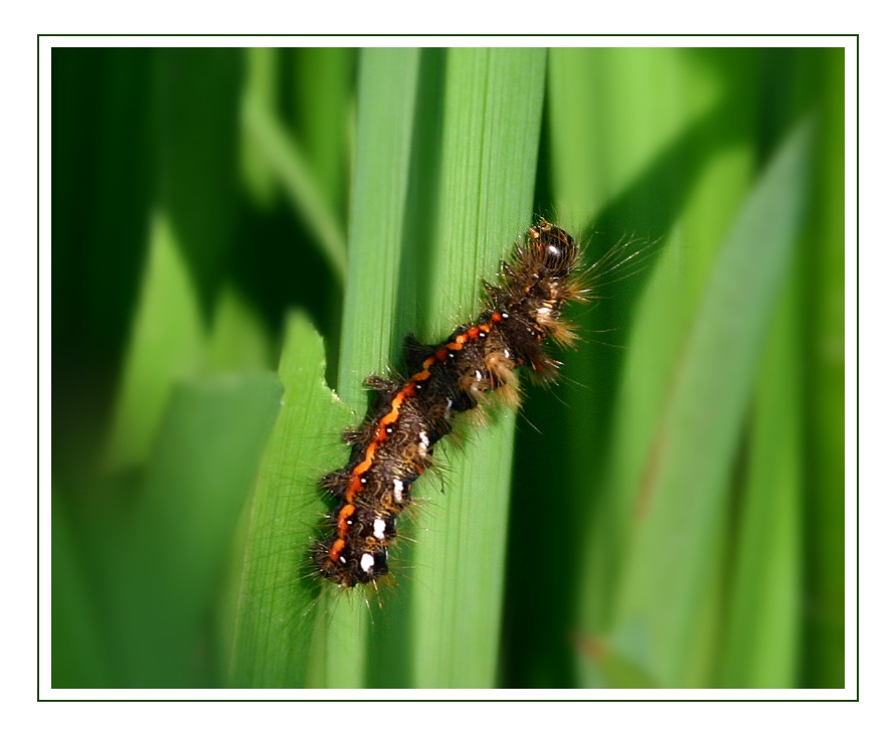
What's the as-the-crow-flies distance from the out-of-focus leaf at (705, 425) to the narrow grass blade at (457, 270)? 1.0 inches.
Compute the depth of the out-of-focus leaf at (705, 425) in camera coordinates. 3.2 inches.
